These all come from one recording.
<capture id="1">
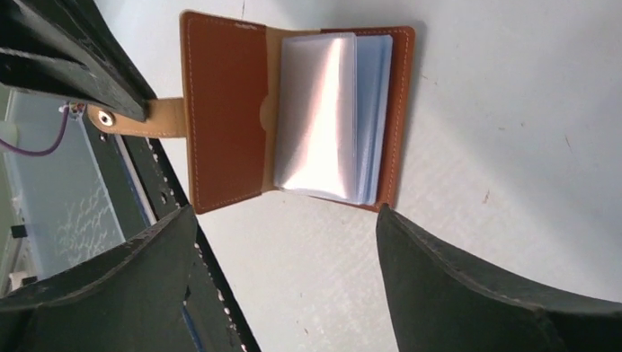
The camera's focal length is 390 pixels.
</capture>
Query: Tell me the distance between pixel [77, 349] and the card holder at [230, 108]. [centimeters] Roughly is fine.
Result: 15 centimeters or so.
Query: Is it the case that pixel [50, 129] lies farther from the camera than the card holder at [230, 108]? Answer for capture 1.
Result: yes
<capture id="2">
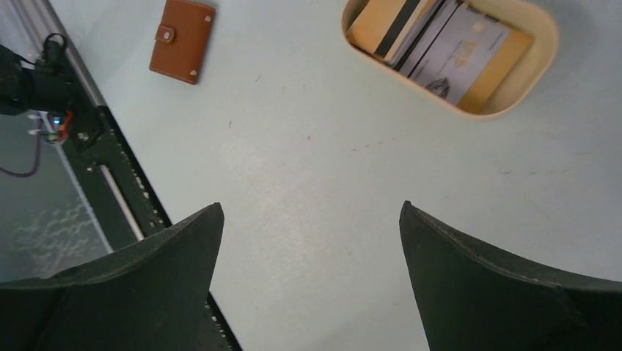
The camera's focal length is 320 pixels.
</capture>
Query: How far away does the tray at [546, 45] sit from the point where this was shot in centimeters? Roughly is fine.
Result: It's roughly 27 centimeters from the lens.
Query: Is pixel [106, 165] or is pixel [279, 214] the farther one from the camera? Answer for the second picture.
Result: Pixel [106, 165], it's more distant.
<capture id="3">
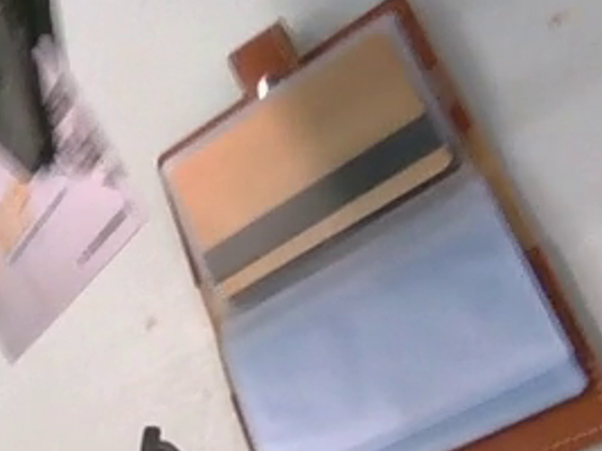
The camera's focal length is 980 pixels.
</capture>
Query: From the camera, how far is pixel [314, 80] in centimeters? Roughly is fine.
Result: It's roughly 34 centimeters from the lens.
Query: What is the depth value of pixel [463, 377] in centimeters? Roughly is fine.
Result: The camera is 29 centimeters from pixel [463, 377].
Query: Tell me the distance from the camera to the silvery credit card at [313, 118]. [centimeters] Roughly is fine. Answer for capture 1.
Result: Looks like 22 centimeters.
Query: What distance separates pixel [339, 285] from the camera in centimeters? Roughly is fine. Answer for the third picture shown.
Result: It's roughly 31 centimeters from the lens.
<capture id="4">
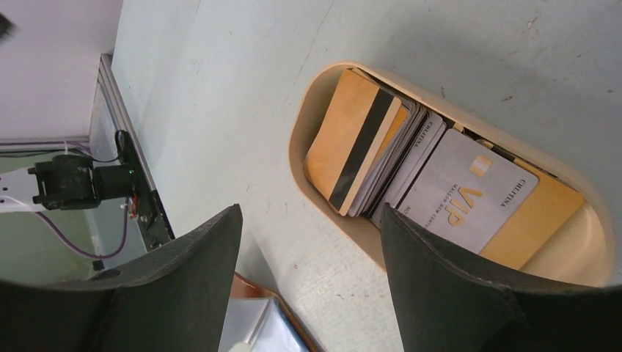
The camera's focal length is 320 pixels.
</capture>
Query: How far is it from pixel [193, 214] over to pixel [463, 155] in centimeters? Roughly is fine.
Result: Roughly 39 centimeters in a straight line.
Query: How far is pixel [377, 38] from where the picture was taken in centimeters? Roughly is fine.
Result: Roughly 23 centimeters.
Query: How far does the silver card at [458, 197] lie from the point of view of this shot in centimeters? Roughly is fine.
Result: Its depth is about 19 centimeters.
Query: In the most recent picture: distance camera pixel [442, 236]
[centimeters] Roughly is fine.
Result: Depth: 20 centimeters.
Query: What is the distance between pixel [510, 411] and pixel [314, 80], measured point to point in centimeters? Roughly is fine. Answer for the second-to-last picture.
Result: Looks like 13 centimeters.
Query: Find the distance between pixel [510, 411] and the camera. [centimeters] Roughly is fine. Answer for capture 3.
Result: Estimated at 28 centimeters.
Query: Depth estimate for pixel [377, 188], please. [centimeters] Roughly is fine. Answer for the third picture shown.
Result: 32 centimeters.
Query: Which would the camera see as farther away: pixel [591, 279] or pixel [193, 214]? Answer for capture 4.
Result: My answer is pixel [193, 214].
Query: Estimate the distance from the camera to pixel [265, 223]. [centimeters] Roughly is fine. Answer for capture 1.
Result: 30 centimeters from the camera.
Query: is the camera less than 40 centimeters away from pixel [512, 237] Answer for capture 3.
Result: yes
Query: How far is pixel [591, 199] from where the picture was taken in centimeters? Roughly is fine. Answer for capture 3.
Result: Close to 30 centimeters.
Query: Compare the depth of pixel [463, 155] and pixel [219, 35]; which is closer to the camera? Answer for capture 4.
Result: Closer: pixel [463, 155]
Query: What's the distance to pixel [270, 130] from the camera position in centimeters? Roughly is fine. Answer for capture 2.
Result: About 40 centimeters.
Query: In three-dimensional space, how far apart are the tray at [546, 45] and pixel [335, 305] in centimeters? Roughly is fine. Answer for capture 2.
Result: Straight line: 34 centimeters.
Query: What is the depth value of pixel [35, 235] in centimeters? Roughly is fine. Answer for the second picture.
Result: Its depth is about 59 centimeters.
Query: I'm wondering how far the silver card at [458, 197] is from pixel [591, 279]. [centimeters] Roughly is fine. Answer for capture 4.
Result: Roughly 7 centimeters in a straight line.
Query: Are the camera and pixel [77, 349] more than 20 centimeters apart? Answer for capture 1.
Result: no
